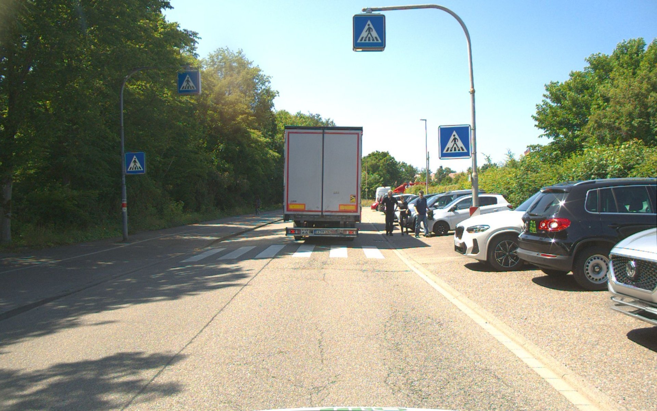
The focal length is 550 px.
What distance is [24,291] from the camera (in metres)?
10.0

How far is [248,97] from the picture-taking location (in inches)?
2842

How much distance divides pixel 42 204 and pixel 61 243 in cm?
242

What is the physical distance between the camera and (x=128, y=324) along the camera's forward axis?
7126 millimetres

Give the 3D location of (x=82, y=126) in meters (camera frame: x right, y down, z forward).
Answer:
(-9.79, -2.79, 21.53)

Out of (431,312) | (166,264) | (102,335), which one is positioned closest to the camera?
(102,335)

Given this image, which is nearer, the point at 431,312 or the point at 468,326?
the point at 468,326

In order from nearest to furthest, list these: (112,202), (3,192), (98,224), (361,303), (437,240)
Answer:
(361,303)
(437,240)
(3,192)
(98,224)
(112,202)

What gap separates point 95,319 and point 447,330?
472 centimetres

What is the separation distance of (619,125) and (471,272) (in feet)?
50.5

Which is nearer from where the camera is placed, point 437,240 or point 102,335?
point 102,335

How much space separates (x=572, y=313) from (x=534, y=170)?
18.8 metres

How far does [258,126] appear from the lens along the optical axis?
67382 millimetres

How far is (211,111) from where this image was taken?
46.3 m

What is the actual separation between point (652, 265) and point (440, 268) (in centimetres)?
701

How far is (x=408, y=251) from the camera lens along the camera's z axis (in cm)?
1641

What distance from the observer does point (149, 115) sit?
2613 centimetres

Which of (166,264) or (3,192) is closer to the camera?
(166,264)

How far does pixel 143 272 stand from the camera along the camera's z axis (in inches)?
510

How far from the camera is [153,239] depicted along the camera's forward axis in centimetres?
2124

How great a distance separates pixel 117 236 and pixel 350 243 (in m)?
9.88

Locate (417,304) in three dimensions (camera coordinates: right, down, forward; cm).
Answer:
(121, 142, 800)

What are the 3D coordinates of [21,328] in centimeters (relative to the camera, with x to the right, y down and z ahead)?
(-409, 158, 724)
